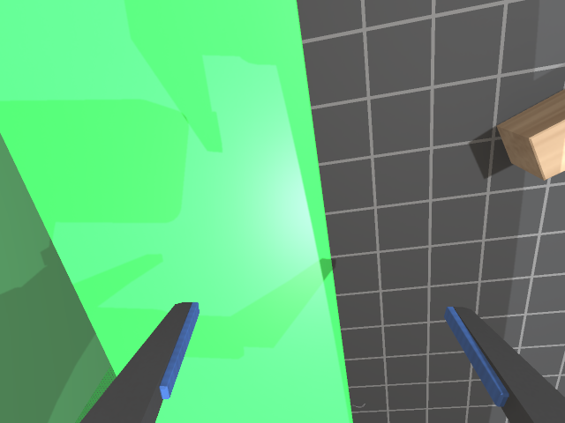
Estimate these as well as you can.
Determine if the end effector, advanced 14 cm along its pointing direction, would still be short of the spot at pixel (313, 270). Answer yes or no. no
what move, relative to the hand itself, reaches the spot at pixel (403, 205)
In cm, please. 4.1 cm right, 0.6 cm up, 6.0 cm forward
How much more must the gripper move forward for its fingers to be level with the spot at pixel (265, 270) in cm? 6.4 cm
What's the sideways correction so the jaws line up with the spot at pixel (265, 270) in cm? 2.1 cm left
